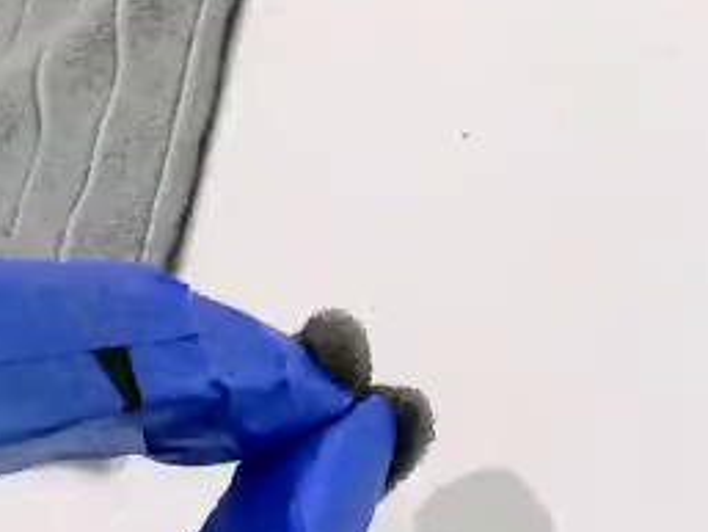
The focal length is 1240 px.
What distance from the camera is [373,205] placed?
20.1cm

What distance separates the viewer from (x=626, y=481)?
0.15 meters

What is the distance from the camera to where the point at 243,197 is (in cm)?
22.7

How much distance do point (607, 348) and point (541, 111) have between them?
0.133ft

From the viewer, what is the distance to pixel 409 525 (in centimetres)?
17.3

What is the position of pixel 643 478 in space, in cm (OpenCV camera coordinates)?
(3.5, 2.6, 14.8)

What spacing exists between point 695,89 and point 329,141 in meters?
0.07

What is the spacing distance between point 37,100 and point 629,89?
0.548 feet

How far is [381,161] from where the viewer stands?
203 millimetres

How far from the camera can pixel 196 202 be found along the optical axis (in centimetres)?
23.6

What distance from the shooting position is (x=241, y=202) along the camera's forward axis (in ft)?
0.74

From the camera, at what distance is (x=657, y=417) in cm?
14.9

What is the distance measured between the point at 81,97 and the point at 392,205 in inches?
4.26

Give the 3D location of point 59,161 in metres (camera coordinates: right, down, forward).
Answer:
(-0.063, -0.023, 0.277)

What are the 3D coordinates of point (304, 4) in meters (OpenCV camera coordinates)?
(-0.009, -0.049, 0.234)

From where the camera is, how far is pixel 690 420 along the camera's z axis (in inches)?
5.75
